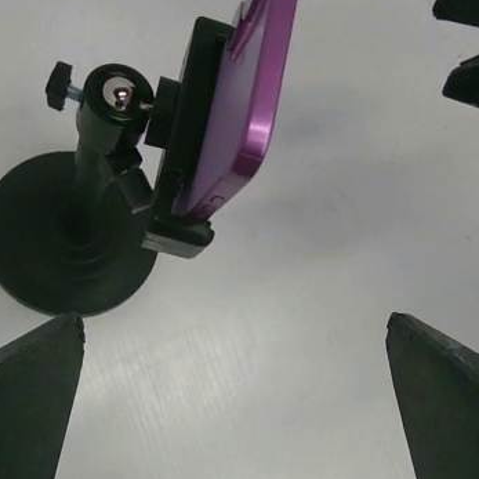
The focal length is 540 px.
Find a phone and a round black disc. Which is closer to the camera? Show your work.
Phone: at (254, 58), depth ≈ 15.1 cm
Round black disc: at (58, 274), depth ≈ 34.0 cm
Comparison: 15.1 < 34.0
Answer: phone
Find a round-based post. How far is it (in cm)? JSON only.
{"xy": [64, 232], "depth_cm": 34.5}
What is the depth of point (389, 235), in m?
0.46
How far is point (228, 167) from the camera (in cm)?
15.0
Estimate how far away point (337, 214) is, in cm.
44.2
